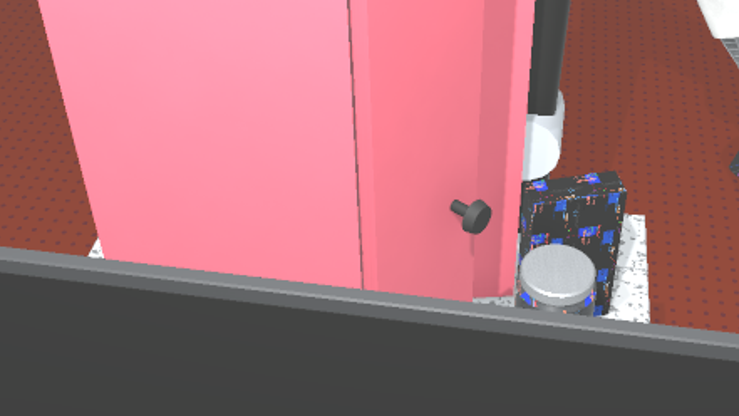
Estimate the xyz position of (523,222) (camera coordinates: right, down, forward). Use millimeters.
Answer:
(155, 15, 1063)

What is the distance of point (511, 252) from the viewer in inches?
43.93

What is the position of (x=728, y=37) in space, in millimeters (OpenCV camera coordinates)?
(351, -166, 1011)

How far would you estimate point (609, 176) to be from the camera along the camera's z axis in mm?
1039

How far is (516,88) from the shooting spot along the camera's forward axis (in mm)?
977

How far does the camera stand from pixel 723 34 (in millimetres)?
1012

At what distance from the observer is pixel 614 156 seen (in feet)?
8.278

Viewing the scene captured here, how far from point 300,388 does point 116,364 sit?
89mm

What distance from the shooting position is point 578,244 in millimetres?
1057

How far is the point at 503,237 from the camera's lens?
3.613ft

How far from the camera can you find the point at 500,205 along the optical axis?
3.518 ft

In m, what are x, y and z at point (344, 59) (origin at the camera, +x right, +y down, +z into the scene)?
(-0.016, -0.093, 0.668)

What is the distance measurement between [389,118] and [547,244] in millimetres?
390

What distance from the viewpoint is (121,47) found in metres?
0.687
